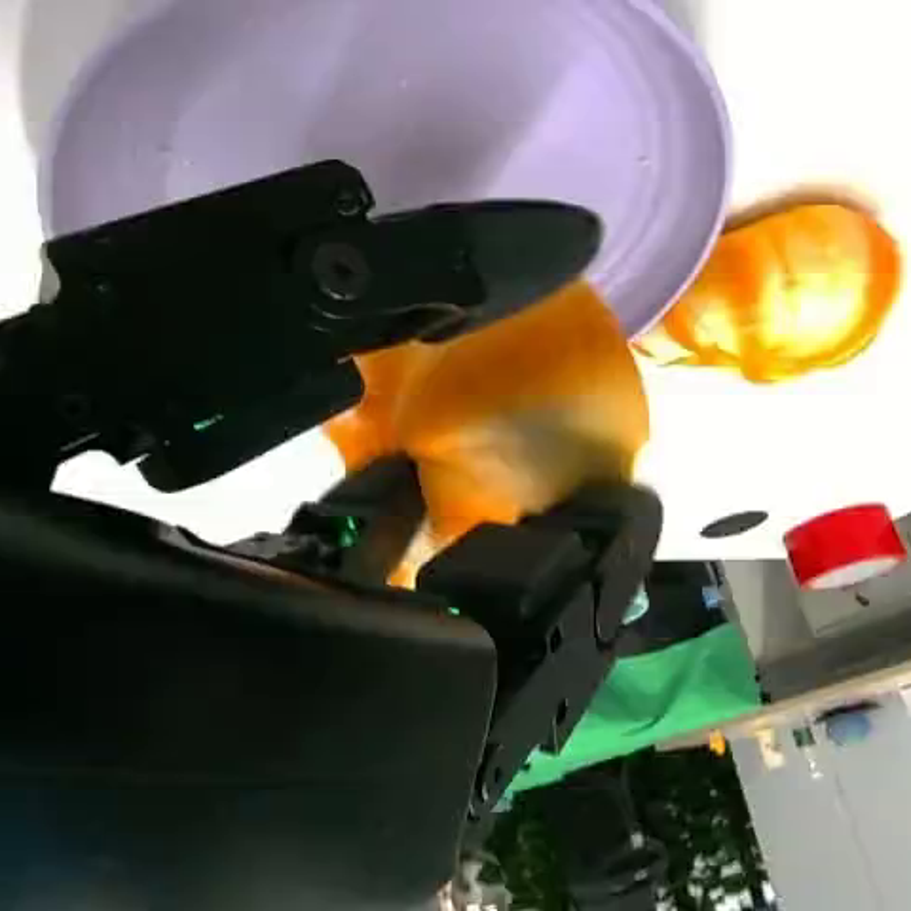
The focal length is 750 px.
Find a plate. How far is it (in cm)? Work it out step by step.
Location: (399, 112)
Edges: (40, 167), (729, 167)
Span in pixels = 729 - 40 = 689 px
Actual span ≈ 18.2 cm
Distance = focal length * actual span / span in pixels = 750 * 18.2 / 689 = 19.8 cm
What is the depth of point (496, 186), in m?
0.24
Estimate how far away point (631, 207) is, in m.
0.24
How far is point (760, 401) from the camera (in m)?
0.42
